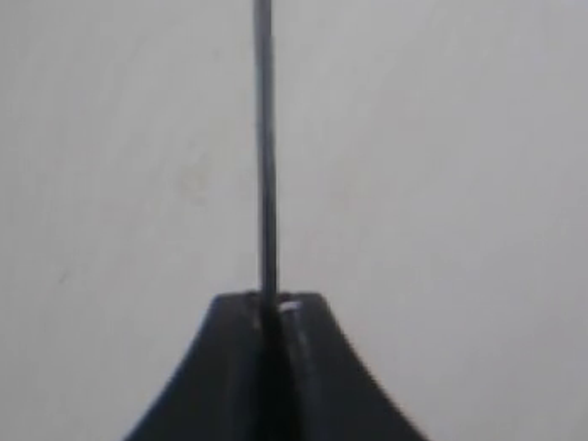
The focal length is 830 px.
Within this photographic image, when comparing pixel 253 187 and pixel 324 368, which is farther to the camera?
pixel 253 187

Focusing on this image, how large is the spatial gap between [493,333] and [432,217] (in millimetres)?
31

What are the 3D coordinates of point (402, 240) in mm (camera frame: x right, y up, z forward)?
(26, -5, 205)

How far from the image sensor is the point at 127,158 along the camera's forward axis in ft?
0.673

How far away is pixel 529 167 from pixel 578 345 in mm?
44

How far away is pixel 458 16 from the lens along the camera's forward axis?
19.3cm

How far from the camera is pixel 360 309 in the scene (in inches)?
8.22

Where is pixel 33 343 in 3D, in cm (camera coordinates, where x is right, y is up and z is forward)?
(-6.7, -3.1, 21.7)

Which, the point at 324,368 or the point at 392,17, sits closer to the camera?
the point at 324,368

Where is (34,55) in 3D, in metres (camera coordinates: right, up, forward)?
(-0.064, 0.041, 0.202)

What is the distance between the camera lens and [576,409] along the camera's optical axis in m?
0.210

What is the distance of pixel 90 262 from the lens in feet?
0.694

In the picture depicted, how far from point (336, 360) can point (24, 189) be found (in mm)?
135

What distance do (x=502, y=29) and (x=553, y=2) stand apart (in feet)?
0.041

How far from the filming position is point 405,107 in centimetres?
19.8

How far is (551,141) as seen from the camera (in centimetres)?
19.7

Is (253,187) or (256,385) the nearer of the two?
(256,385)

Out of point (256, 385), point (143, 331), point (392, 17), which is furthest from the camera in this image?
point (143, 331)

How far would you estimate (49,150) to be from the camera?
20.6 cm

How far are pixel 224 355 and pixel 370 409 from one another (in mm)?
19

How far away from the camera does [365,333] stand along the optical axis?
0.210 m

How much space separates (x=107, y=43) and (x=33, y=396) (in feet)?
0.306

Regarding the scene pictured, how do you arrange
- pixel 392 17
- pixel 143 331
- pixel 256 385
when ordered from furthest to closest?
pixel 143 331
pixel 392 17
pixel 256 385
